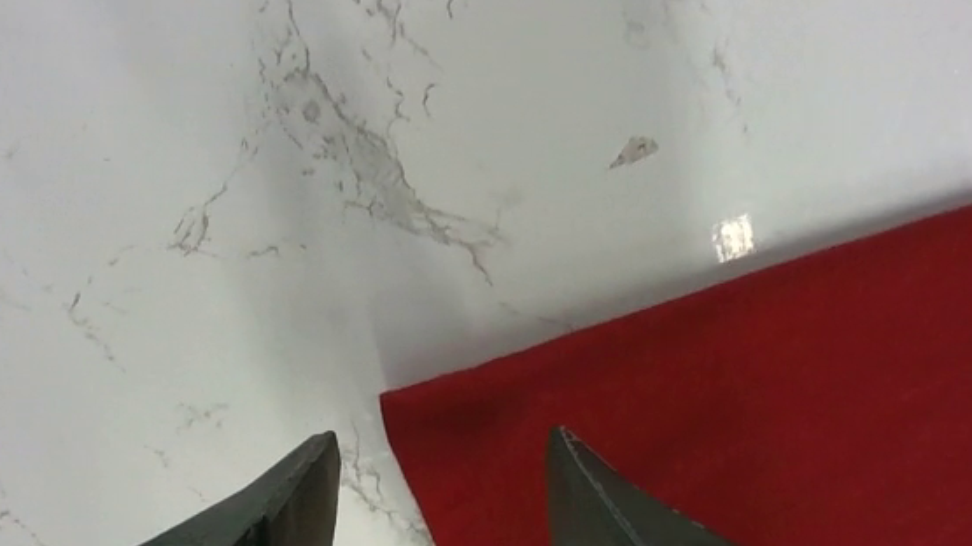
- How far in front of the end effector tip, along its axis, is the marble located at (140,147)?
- 6.5 centimetres
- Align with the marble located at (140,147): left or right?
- Left
